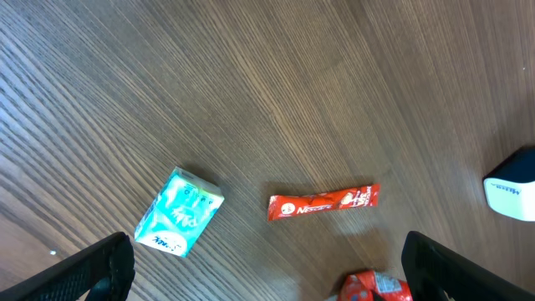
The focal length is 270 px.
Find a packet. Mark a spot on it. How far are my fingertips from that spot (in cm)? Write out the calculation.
Where the fingertips would meet: at (265, 247), depth ≈ 9.5 cm
Packet: at (182, 209), depth ≈ 24.4 cm
Ahead = object depth - fingertip depth = 24.4 - 9.5 = 14.9 cm
Right of the fingertips ≈ -7.6 cm
Down from the fingertips ≈ 1.9 cm
Straight-line distance = √(ahead² + right² + down²) = √(14.9² + (-7.6)² + 1.9²) = 16.8 cm
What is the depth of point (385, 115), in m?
0.327
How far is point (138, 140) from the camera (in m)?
0.240
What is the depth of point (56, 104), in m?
0.211
